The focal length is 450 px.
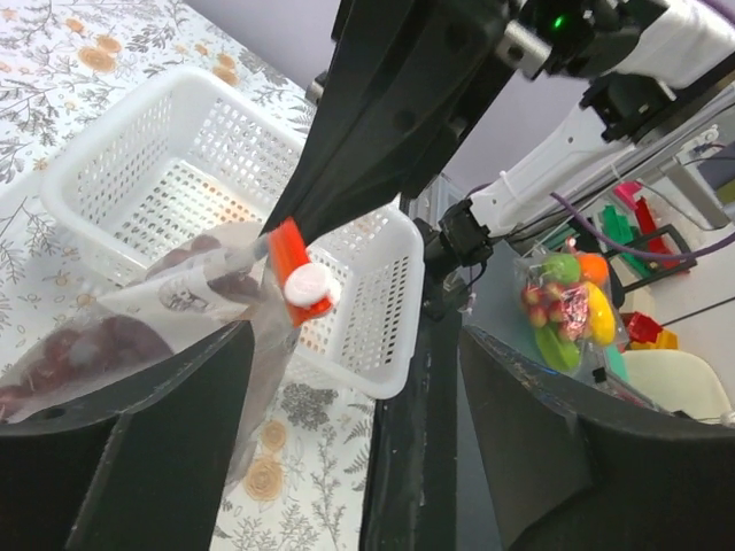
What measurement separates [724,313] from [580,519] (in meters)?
2.822

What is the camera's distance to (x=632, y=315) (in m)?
2.289

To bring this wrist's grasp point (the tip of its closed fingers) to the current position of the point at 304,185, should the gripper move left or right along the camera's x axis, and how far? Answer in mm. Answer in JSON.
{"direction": "left", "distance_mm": 20}

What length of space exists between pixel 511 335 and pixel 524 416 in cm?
73.7

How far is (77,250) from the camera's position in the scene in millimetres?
416

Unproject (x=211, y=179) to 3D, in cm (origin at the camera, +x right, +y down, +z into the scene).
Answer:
(-18.2, -12.4, 55.7)

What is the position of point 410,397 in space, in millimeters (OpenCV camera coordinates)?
(66, 150, 573)

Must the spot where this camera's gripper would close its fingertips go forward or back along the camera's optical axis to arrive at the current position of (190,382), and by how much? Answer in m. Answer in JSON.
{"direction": "back", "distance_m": 0.053}

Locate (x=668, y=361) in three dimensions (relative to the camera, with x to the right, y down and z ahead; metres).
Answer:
(0.918, 0.240, 1.316)

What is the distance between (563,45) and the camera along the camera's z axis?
24.6 centimetres

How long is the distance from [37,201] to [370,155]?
0.390 m

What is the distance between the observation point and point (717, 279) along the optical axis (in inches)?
93.08

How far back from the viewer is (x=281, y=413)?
0.456 m

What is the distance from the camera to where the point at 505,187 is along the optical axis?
580 mm

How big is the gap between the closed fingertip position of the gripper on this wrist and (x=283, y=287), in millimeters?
30

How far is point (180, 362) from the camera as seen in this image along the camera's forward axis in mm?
105

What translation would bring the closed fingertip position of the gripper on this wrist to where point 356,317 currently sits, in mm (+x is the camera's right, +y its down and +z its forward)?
(-1, 29, 413)

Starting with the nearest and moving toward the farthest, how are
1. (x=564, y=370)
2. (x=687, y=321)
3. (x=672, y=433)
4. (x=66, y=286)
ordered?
(x=672, y=433)
(x=66, y=286)
(x=564, y=370)
(x=687, y=321)

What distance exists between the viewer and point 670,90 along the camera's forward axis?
0.421 meters

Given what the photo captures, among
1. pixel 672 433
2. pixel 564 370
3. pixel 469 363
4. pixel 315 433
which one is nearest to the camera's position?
pixel 672 433

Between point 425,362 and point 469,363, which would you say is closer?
point 469,363

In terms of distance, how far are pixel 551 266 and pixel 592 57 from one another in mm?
613

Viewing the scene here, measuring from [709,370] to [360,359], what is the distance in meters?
1.266

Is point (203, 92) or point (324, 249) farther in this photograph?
point (324, 249)

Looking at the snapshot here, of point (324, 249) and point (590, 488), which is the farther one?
point (324, 249)

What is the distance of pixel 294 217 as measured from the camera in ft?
0.599

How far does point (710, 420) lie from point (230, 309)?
1410 millimetres
